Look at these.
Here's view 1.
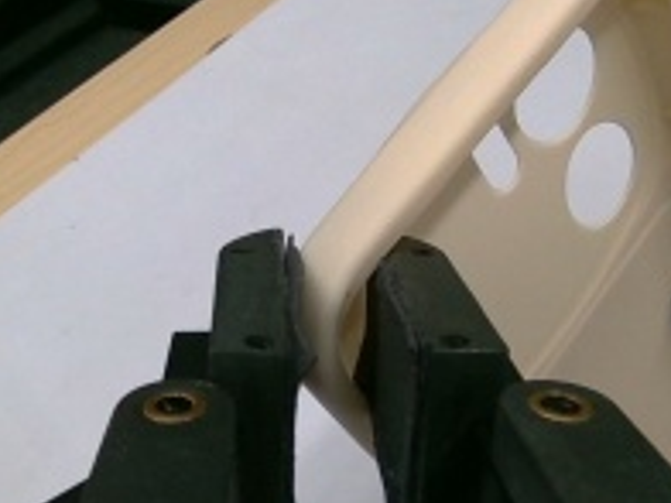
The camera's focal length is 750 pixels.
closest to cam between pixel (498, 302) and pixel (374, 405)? pixel (374, 405)
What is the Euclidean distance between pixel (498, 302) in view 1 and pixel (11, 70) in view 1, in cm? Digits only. 193.2
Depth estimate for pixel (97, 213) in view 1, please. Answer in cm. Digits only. 40.9
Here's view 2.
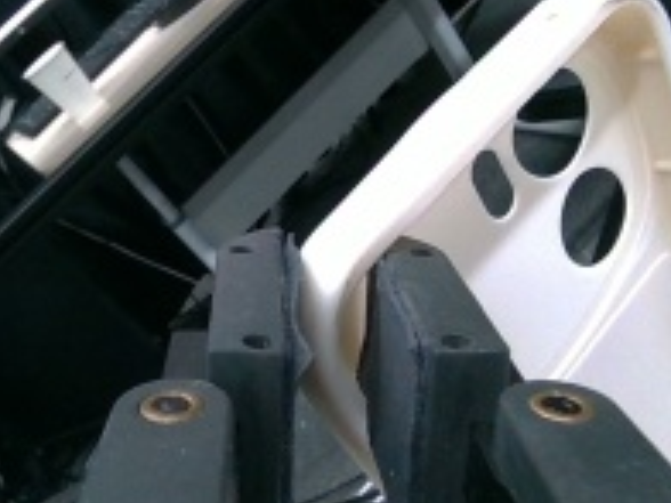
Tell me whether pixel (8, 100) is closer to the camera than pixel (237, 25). No.
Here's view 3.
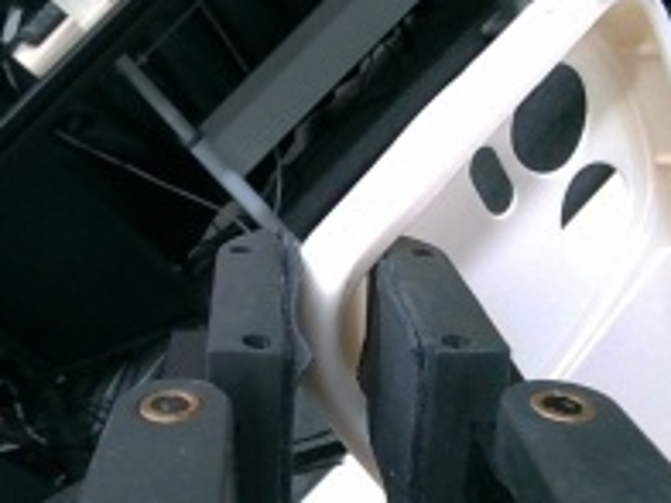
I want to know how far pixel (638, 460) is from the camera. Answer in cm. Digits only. 6.3
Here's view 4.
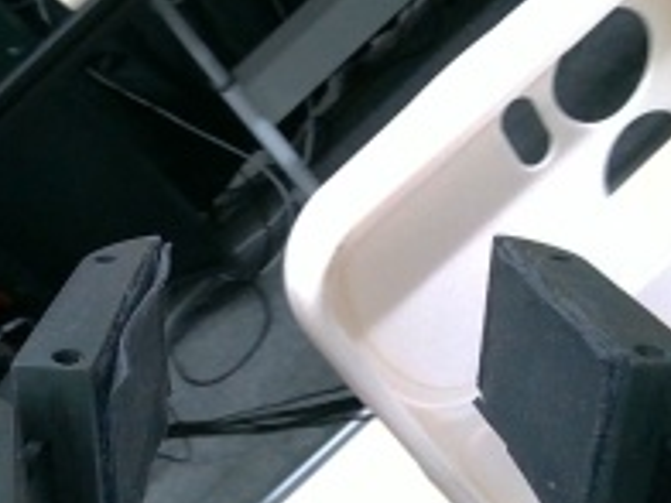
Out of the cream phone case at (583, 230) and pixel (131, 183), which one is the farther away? pixel (131, 183)
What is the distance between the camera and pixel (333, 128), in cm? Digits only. 193.4
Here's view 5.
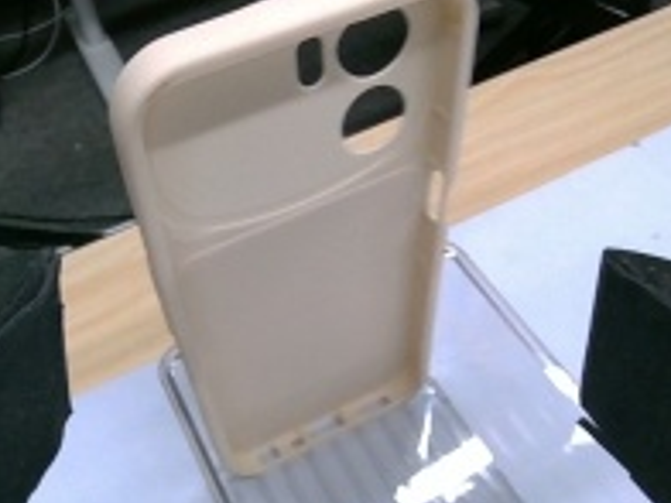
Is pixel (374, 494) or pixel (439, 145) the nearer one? pixel (439, 145)
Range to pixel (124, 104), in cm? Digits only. 14.4
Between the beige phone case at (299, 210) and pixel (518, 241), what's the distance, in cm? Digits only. 16.7
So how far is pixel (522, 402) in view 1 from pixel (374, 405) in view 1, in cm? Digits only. 2.6
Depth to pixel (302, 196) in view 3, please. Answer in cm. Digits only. 185.7
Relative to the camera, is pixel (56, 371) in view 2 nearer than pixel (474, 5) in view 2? Yes.
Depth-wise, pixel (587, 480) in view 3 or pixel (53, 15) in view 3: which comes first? pixel (587, 480) in view 3
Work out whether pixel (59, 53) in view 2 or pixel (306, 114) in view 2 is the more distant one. pixel (306, 114) in view 2
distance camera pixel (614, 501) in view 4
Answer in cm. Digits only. 7.9
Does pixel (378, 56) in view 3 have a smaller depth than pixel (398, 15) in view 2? No.
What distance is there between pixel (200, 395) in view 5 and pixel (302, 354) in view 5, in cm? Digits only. 3.7
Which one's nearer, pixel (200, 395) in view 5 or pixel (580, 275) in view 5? pixel (200, 395) in view 5
